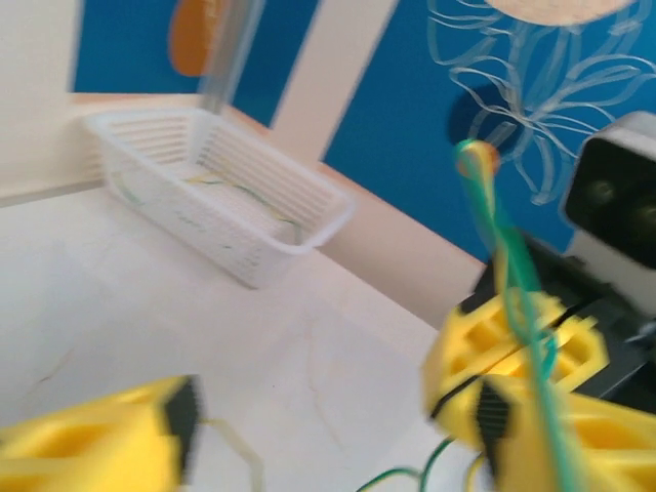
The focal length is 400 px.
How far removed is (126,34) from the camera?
1.721 ft

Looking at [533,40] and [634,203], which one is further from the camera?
[533,40]

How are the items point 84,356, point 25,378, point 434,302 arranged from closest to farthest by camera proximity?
point 25,378
point 84,356
point 434,302

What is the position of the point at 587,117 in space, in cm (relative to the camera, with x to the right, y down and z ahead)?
(35.4, -17.5, 54.4)

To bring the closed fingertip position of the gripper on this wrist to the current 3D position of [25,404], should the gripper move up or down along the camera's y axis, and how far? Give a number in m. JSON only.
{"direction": "down", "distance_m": 0.091}

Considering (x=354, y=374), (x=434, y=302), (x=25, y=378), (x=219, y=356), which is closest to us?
(x=25, y=378)

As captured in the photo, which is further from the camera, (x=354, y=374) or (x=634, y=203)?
(x=354, y=374)

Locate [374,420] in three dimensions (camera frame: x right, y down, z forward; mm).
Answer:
(52, 199, 456)

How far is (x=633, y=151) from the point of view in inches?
5.10

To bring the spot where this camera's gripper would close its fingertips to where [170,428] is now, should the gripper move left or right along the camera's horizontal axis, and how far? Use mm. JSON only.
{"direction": "left", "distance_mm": 34}

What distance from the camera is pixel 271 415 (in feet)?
1.326

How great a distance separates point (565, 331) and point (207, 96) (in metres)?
0.724

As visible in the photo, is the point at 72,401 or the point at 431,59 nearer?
the point at 72,401

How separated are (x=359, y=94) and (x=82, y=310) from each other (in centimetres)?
49.8

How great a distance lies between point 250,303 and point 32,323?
0.761 feet

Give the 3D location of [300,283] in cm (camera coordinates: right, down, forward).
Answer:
(-4.2, 5.7, 61.0)

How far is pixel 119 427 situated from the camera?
68 mm

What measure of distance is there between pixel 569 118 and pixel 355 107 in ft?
1.031

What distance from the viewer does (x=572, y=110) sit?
0.549 m

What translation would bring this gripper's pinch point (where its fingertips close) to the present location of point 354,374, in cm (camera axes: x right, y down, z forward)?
(3.0, 12.6, 40.8)

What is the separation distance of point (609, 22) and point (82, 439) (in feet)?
2.193

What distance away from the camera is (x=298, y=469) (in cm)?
37.1

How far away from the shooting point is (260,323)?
50.4 centimetres

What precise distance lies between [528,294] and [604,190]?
0.046 m

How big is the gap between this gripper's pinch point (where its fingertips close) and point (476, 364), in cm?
6.6

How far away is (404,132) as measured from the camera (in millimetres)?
645

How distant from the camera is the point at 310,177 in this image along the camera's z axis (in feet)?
2.275
